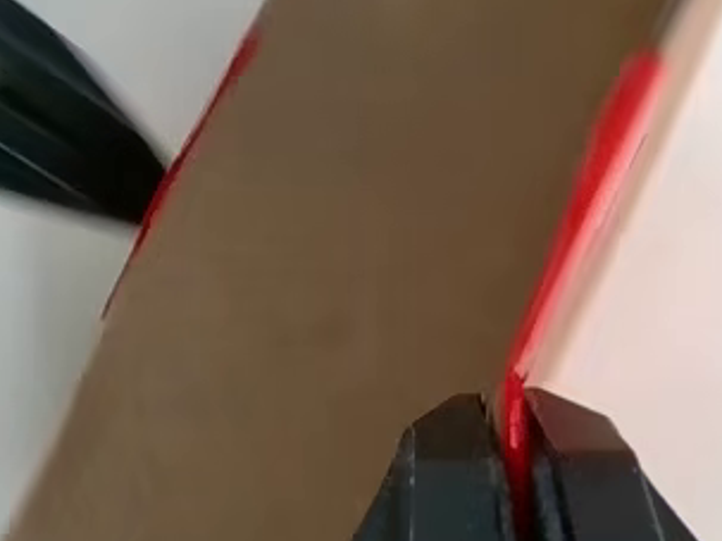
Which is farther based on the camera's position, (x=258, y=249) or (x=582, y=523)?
(x=258, y=249)

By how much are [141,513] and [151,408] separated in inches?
0.56

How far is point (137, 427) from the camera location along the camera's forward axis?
13.0 cm

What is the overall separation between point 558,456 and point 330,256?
0.218 feet

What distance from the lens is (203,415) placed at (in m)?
0.13

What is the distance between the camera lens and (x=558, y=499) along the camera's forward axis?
7.0 cm

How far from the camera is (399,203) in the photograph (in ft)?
0.45

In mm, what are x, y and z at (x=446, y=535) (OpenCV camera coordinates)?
(6, 19, 67)

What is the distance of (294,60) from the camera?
0.14 meters

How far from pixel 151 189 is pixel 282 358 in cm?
3.3

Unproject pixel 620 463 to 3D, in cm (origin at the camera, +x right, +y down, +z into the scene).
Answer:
(2.1, 1.5, 7.3)

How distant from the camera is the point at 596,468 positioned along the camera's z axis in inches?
2.84

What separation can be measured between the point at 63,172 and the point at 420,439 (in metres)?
0.08

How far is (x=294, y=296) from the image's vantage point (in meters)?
0.13

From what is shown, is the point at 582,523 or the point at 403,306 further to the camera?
the point at 403,306

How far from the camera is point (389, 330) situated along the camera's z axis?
0.13 m

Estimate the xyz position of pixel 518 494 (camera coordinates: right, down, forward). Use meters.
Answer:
(0.013, 0.018, 0.075)

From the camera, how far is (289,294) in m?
0.13
